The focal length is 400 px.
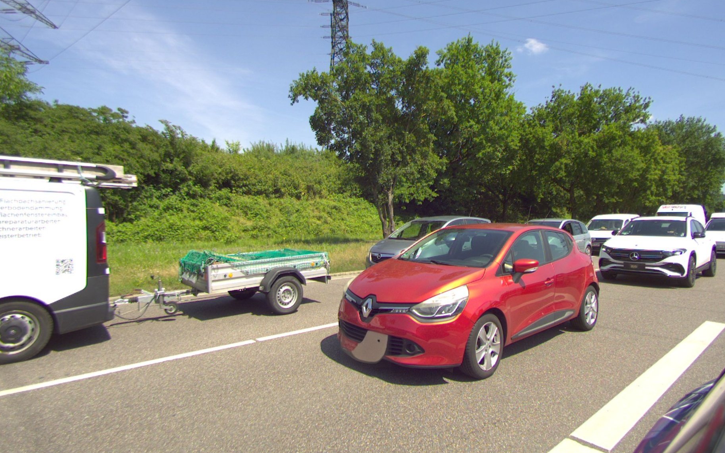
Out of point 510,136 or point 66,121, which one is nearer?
point 66,121

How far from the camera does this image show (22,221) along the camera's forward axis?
13.7ft

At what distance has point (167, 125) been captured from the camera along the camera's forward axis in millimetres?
18556

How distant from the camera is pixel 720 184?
5451 centimetres

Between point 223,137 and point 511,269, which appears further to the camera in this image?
point 223,137

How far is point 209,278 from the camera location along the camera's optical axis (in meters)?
5.69

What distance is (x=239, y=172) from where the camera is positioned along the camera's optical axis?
23073 mm

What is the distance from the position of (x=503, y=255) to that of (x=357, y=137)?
35.7 feet

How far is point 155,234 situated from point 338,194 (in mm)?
14046

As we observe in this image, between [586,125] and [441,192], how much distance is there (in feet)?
34.6

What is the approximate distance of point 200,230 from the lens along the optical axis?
1707 centimetres

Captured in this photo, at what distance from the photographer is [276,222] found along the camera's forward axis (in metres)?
20.7

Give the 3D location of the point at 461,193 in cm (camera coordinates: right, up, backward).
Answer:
(747, 239, -3003)

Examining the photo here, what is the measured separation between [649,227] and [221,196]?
61.0ft

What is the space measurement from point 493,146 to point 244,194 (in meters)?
16.2

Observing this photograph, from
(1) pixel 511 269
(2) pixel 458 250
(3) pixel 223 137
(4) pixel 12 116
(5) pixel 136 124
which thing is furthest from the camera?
(3) pixel 223 137

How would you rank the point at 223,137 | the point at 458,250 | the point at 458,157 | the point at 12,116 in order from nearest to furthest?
1. the point at 458,250
2. the point at 12,116
3. the point at 223,137
4. the point at 458,157

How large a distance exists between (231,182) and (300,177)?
4868mm

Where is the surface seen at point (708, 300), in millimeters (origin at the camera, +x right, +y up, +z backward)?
(6426, -1321, -7450)

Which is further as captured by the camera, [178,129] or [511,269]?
[178,129]

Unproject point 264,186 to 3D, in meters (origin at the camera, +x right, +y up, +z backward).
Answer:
(-5.97, 2.35, -23.87)

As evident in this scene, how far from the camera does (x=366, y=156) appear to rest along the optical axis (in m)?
14.3

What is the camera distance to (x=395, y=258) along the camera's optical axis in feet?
15.7
